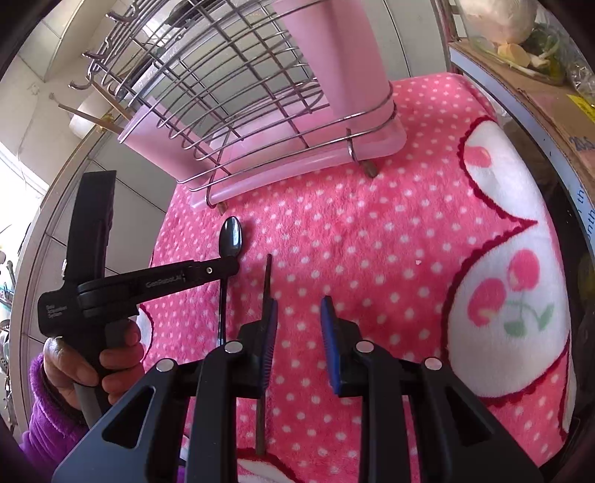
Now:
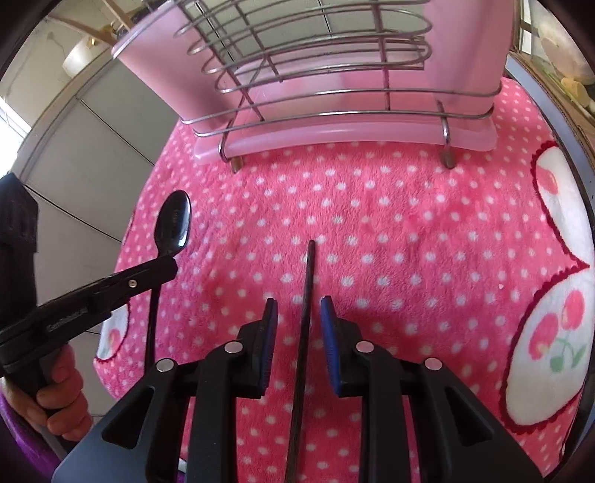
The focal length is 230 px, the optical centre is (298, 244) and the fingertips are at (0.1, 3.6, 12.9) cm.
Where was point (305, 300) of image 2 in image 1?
[264, 296]
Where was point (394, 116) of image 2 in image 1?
[313, 151]
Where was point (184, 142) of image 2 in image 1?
[185, 195]
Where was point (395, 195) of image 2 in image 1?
[325, 210]
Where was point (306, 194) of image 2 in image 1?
[266, 222]
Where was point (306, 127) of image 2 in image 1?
[260, 173]
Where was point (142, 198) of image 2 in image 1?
[158, 242]
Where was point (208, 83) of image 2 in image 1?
[189, 154]
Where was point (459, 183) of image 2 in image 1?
[378, 187]
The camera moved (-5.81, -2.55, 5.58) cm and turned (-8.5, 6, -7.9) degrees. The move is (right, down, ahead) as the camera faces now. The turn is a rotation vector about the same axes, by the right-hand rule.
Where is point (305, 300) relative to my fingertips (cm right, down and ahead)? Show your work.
Match in image 1: (264, 296)
Lens distortion: small
Corrected for the turn = (264, 296) rotated by (8.5, -6, 7.9) degrees = (235, 255)
Disparity in x = 235 - 305 = -70 px
Pixels from centre = 235 - 298 = -63 px
Depth = (focal length * move right - pixels from centre * move ahead) / disparity = (230 * (-5.81) - (-63) * 5.58) / (-70) = (-1336.3 - (-351.54)) / (-70) = -984.76 / (-70) = 14.1 cm
Right of the camera = (x - centre x) * depth / focal length = (305 - 298) * 14.1 / 230 = 0.4 cm
Down from the camera = (y - centre y) * depth / focal length = (300 - 244) * 14.1 / 230 = 3.4 cm
From the fingertips = (right, down, depth) - fingertips = (0.4, 3.4, 14.1) - (0.1, 3.6, 12.9) = (0.3, -0.2, 1.2) cm
Between the fingers? maybe
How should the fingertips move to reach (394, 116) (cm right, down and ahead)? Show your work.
Match in image 1: (313, 151)
Lens distortion: too large to triangulate
Estimated depth ≈ 12.6 cm
Right of the camera ≈ 6.4 cm
Down from the camera ≈ -8.6 cm
From the fingertips = (right, down, depth) - fingertips = (6.4, -8.6, 12.6) - (0.1, 3.6, 12.9) = (6.3, -12.2, -0.3) cm
Between the fingers? no
